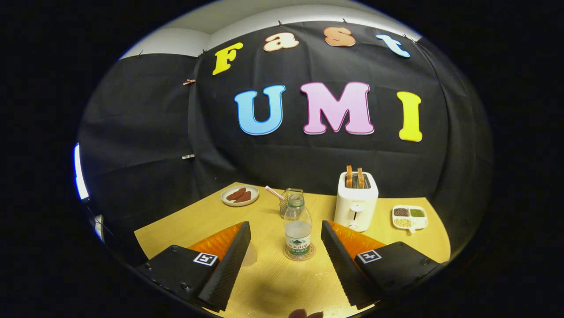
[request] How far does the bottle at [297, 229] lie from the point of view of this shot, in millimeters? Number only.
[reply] 271
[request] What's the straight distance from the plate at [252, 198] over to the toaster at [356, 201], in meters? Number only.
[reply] 0.479
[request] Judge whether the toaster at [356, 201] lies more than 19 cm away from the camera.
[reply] yes
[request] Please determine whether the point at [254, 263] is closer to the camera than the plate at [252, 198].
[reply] yes
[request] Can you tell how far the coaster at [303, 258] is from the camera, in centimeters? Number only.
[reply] 29.6
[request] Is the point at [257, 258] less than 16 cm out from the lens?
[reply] no
